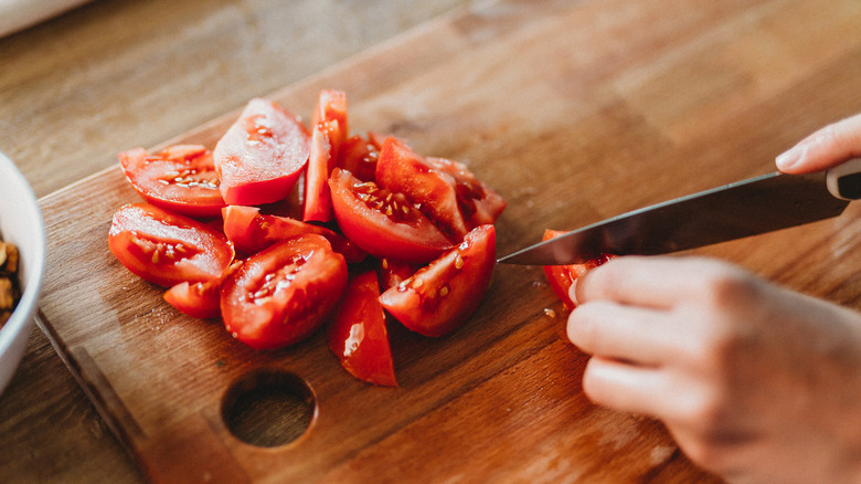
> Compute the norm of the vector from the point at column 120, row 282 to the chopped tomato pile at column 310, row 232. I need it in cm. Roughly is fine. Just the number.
9
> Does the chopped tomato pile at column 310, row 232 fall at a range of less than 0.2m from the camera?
No.
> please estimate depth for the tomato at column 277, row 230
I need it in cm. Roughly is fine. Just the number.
38
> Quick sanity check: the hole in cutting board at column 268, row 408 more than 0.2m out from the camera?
Yes.
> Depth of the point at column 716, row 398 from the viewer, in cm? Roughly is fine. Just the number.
30
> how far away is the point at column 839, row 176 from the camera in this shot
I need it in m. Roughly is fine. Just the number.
0.38
